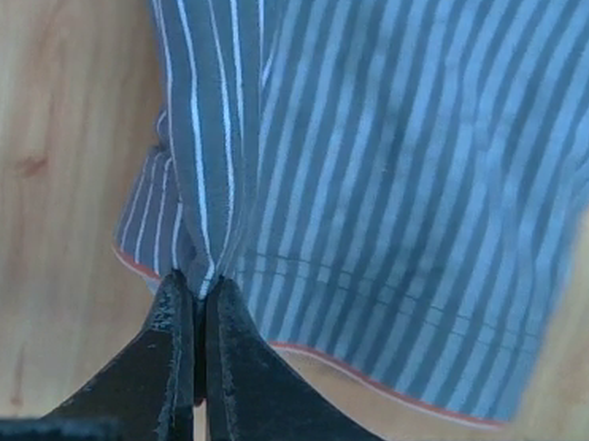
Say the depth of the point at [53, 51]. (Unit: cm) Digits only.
18.3
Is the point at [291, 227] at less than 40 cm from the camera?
yes
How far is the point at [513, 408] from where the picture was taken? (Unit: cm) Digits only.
21.6
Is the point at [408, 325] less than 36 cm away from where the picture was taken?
yes
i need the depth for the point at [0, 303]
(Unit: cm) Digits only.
20.1
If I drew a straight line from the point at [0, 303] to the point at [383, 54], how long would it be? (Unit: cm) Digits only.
13.3
